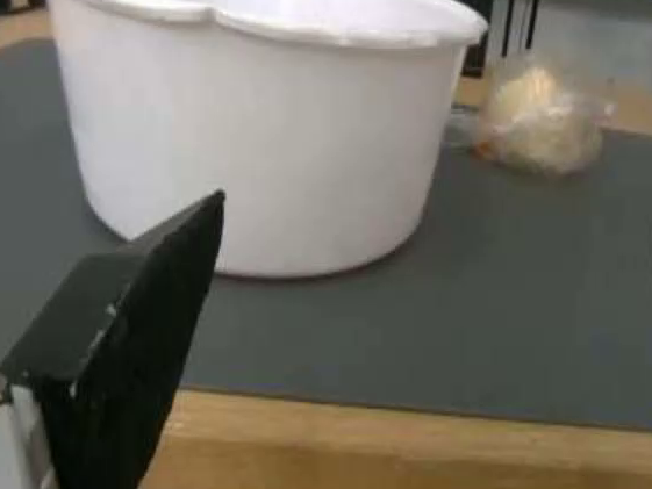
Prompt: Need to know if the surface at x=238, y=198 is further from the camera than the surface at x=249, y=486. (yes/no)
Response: Yes

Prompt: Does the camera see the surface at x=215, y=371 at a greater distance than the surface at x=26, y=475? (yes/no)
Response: Yes

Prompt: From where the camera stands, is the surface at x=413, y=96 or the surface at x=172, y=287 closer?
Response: The surface at x=172, y=287

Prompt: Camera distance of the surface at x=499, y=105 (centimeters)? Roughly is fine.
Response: Around 43 cm

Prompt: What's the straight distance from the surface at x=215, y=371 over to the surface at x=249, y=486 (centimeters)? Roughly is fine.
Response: Around 4 cm

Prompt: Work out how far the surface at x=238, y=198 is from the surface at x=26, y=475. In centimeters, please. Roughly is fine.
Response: Around 18 cm

